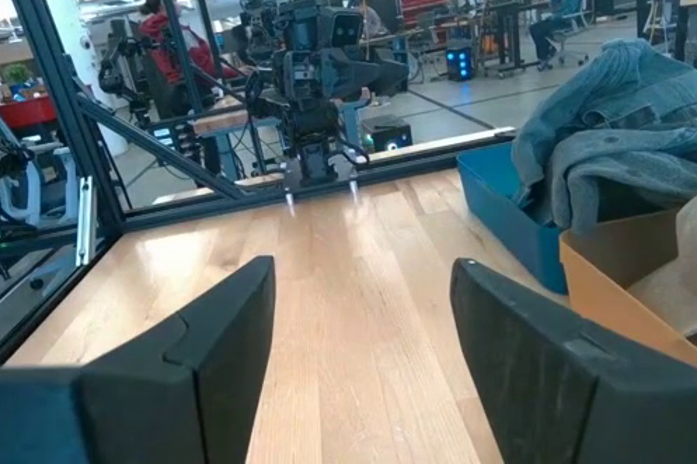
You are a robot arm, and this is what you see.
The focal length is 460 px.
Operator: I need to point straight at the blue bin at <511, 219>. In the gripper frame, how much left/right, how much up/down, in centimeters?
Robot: Right 16.8 centimeters and down 10.4 centimeters
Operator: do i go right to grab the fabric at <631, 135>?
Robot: Yes
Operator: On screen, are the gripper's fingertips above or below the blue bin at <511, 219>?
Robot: Below
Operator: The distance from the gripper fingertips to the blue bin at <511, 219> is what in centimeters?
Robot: Approx. 36.9 centimeters
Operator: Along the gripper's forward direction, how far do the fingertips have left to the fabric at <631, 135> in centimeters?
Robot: Approx. 23.3 centimeters
